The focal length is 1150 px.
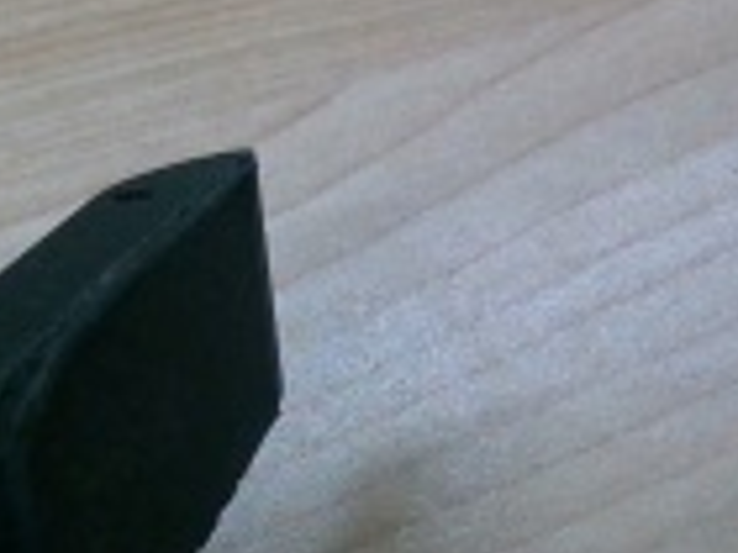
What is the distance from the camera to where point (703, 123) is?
127mm

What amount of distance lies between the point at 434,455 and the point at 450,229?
0.03 m

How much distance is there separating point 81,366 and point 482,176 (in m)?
0.06

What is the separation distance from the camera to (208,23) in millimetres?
146

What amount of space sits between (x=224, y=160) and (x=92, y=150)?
0.162 feet

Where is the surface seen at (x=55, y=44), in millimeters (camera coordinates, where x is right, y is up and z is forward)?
(-37, 29, 149)

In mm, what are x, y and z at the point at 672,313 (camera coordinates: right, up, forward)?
(32, -4, 119)

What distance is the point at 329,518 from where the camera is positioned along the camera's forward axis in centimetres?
11.8

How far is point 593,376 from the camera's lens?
118mm

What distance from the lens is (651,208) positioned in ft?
0.41

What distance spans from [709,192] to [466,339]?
1.23 inches

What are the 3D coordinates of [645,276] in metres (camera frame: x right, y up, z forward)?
(0.030, 0.000, 0.121)

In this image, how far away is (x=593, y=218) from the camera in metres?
0.12

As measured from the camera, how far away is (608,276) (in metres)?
0.12

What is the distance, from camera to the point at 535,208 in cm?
12.7

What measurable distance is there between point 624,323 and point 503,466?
1.9 centimetres

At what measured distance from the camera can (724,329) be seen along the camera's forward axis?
0.383 feet
